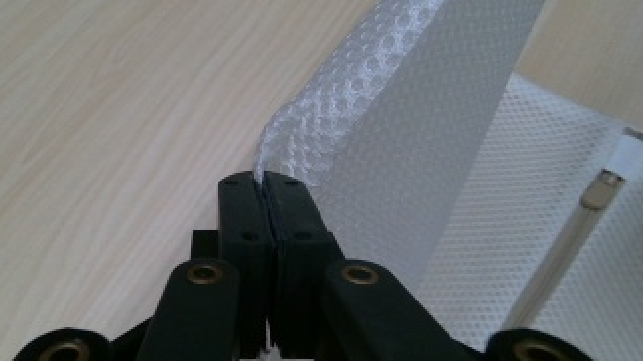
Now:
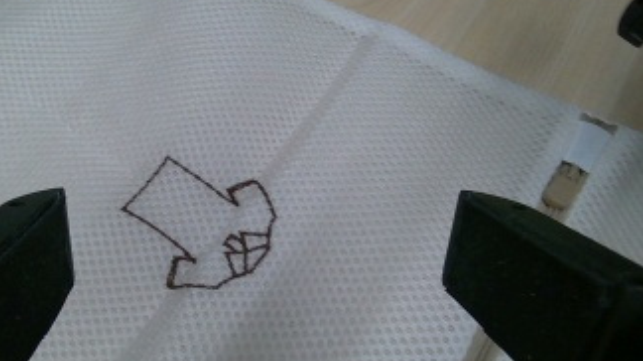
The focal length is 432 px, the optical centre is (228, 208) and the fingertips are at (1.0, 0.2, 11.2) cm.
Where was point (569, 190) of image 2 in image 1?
[606, 195]
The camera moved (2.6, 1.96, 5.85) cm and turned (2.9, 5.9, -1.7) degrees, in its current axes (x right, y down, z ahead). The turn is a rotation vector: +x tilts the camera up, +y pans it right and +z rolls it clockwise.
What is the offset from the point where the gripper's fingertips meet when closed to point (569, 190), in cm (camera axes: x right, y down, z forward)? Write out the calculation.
Same point in image 1: (606, 195)
Lens distortion: small
Without the rotation = (606, 195) rotated by (-2.9, -5.9, 1.7) degrees = (534, 227)
Shift in y = 227 - 190 = 37 px
Pixels from centre = 227 - 208 = 19 px
Depth = (focal length · move down - pixels from centre · move ahead) / shift = (432 · 1.96 - 19 · 5.85) / 37 = (846.72 - 111.15) / 37 = 735.57 / 37 = 19.9 cm
Right of the camera ≈ 15.9 cm
Down from the camera ≈ -0.8 cm
From the fingertips = (right, down, depth) - fingertips = (15.9, -0.8, 19.9) - (1.0, 0.2, 11.2) = (14.9, -1.0, 8.7) cm
Is that point where the fingertips would close? no
